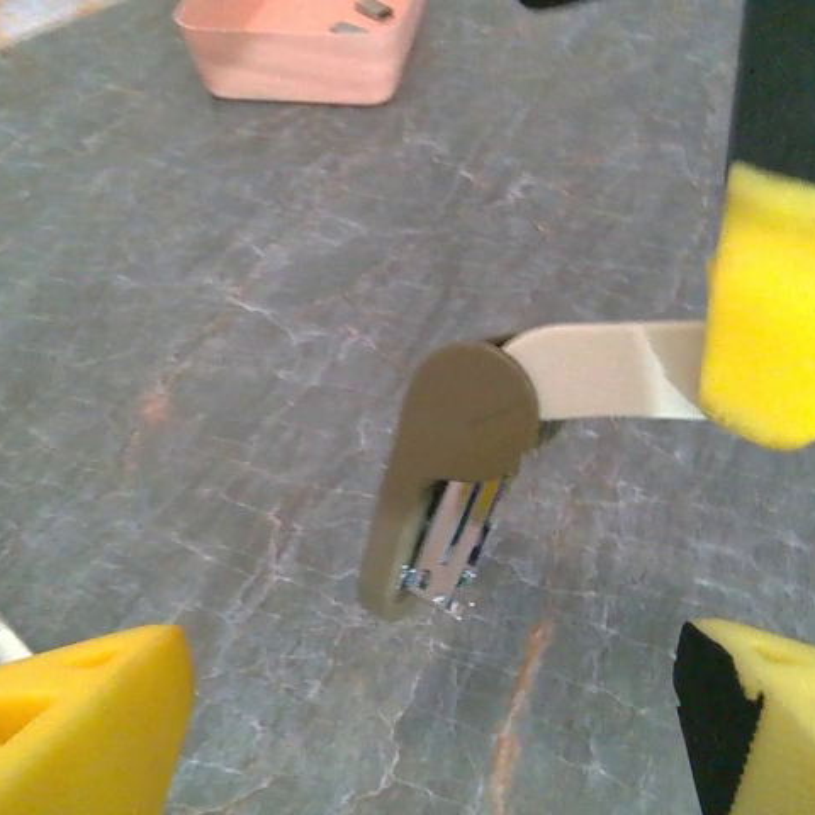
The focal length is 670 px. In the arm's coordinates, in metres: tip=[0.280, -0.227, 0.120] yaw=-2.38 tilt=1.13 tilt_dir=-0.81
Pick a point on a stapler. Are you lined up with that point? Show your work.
Stapler: at (484, 403)
Spot straight below the gripper: (435, 791)
Offset right in the image ≈ 0.010 m
Offset up in the image ≈ 0.043 m
Image right, in the arm's axes = (cos(yaw), sin(yaw)) = (cos(-2.38), sin(-2.38)) = (-0.724, -0.690)
Image up, in the arm's axes = (-sin(yaw), cos(yaw)) = (0.690, -0.724)
Move = offset right × image right + offset up × image up = 0.010 × (-0.724, -0.690) + 0.043 × (0.690, -0.724) = (0.022, -0.038) m
Target = tip + move = (0.280, -0.227) + (0.022, -0.038) = (0.302, -0.265) m
Distance to move = √(0.022² + (-0.038)²) = 0.044 m
Lined up (within 0.02 m)? 0.044 ≥ 0.02, so no
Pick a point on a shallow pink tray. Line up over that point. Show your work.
Shallow pink tray: at (257, 50)
Spot straight below the gripper: (435, 791)
Offset right in the image ≈ -0.096 m
Offset up in the image ≈ 0.358 m
Image right, in the arm's axes = (cos(yaw), sin(yaw)) = (cos(-2.38), sin(-2.38)) = (-0.724, -0.690)
Image up, in the arm's axes = (-sin(yaw), cos(yaw)) = (0.690, -0.724)
Move = offset right × image right + offset up × image up = -0.096 × (-0.724, -0.690) + 0.358 × (0.690, -0.724) = (0.317, -0.193) m
Target = tip + move = (0.280, -0.227) + (0.317, -0.193) = (0.597, -0.420) m
Distance to move = √(0.317² + (-0.193)²) = 0.371 m
Lined up already (within 0.02 m)? 0.371 ≥ 0.02, so no
